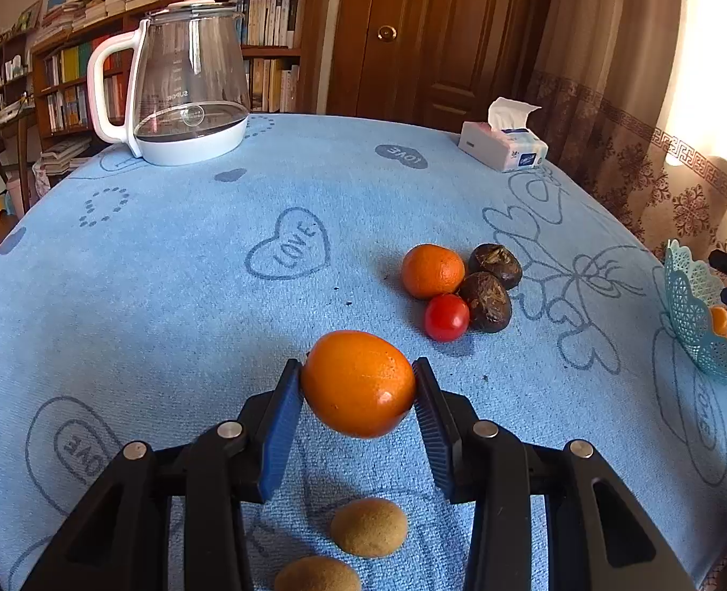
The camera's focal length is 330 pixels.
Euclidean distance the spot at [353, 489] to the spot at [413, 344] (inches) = 3.5
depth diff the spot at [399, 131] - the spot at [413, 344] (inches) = 10.9
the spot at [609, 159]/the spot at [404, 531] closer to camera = spot at [404, 531]
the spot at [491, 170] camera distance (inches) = 16.1
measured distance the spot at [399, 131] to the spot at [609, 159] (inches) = 32.1
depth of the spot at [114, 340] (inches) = 5.8
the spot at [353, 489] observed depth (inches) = 4.8
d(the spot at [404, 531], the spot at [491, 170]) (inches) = 17.1
